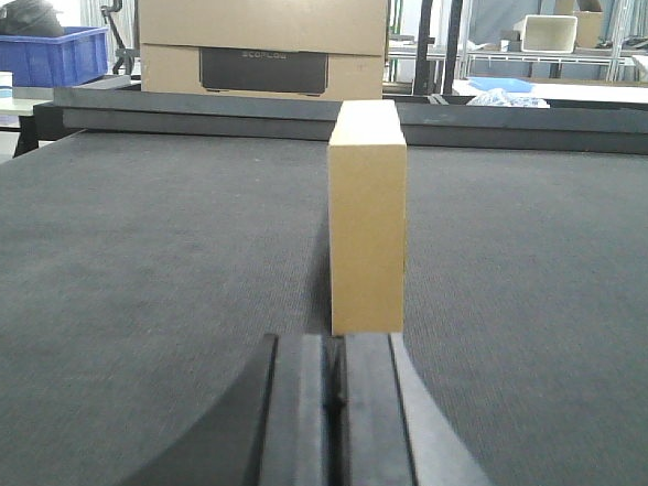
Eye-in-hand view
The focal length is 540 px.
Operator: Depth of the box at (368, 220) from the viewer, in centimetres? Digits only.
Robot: 38.0
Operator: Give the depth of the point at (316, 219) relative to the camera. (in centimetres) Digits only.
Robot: 66.3
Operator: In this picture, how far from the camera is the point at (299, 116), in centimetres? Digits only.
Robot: 104.1
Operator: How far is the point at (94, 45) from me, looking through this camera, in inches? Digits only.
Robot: 77.2
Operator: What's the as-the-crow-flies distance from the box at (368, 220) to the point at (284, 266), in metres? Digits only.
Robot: 0.177
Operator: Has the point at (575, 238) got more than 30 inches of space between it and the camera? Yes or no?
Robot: No.
